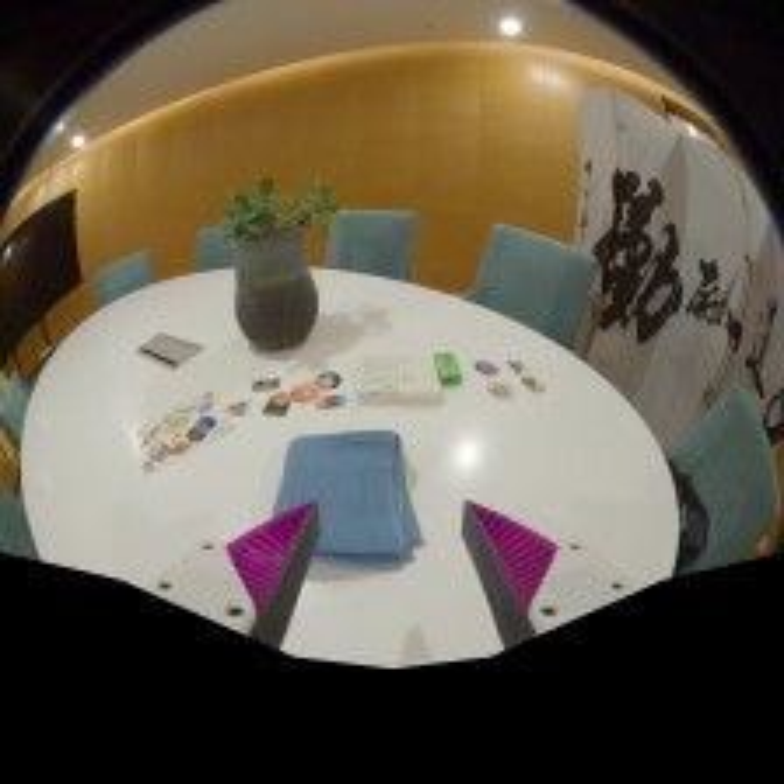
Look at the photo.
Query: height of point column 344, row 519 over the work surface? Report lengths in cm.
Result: 3.0 centimeters
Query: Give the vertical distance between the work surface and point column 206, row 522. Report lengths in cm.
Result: 0.0 centimeters
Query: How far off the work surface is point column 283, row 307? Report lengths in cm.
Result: 11.8 centimeters
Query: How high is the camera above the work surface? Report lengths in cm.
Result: 36.5 centimeters
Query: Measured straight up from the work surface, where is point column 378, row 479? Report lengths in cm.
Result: 3.6 centimeters
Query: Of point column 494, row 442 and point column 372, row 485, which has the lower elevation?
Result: point column 494, row 442
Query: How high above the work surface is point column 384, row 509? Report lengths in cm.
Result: 2.8 centimeters
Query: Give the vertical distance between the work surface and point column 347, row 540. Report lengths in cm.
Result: 2.8 centimeters
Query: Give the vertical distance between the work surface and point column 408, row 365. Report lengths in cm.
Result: 2.8 centimeters
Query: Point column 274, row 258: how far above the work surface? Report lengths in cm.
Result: 22.5 centimeters
